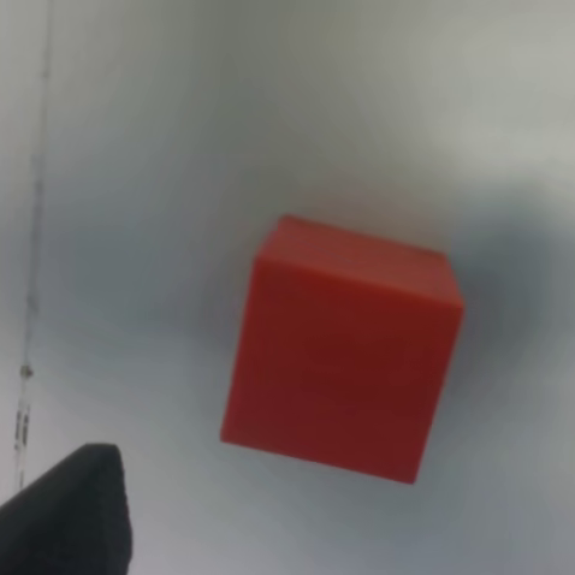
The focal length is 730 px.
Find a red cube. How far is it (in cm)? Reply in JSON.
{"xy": [344, 348], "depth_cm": 14.4}
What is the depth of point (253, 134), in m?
0.162
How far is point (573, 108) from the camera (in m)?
0.155
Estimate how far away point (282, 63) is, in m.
0.156
